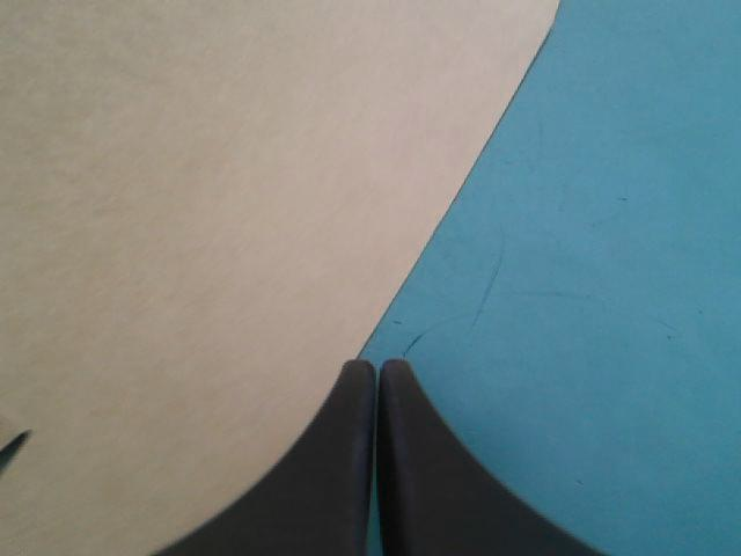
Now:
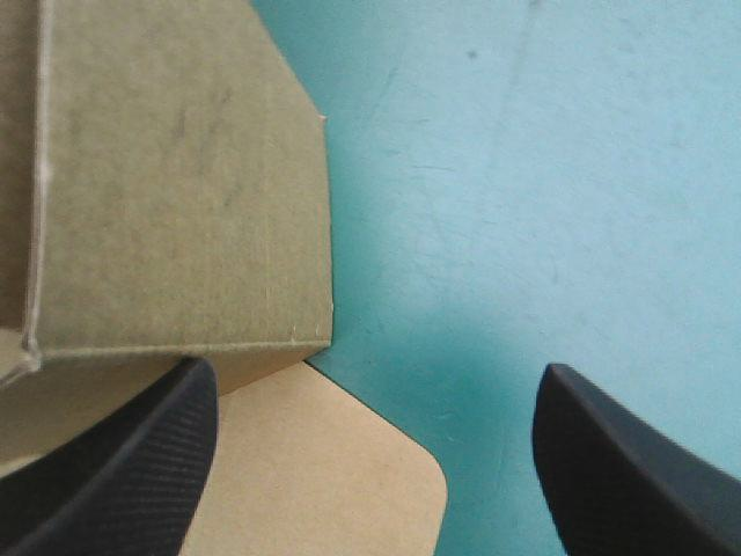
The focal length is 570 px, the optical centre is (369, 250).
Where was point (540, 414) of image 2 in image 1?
on the gripper
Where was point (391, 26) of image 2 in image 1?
out of view
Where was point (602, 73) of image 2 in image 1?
out of view
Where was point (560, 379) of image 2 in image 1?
on the gripper
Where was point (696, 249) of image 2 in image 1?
out of view
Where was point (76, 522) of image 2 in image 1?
on the gripper
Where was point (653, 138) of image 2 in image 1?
out of view
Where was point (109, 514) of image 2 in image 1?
on the gripper
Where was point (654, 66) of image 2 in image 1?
out of view
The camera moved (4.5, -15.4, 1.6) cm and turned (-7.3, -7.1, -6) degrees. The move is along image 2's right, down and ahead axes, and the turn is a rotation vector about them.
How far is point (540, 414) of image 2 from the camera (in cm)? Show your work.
Same point in image 1: it moves with the camera, so can't triangulate
Estimated depth: about 11.8 cm
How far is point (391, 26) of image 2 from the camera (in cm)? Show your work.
Same point in image 1: out of view, so can't triangulate
Estimated depth: about 26.5 cm
